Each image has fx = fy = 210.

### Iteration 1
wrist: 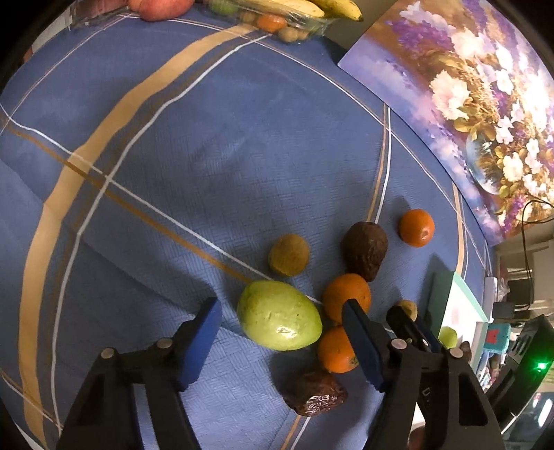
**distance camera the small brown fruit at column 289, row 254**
It's roughly 121 mm from the lens.


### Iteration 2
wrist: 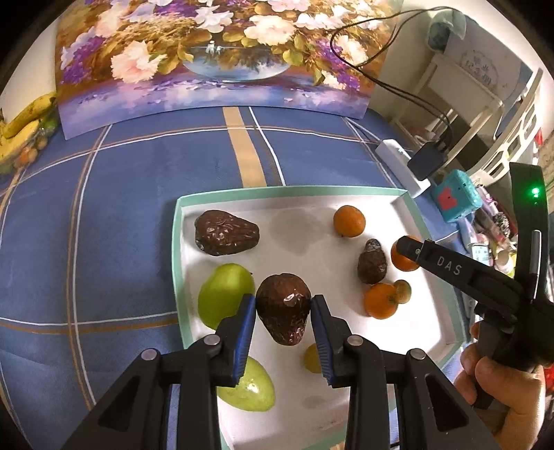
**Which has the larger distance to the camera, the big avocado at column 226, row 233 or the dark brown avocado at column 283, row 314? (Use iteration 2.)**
The big avocado.

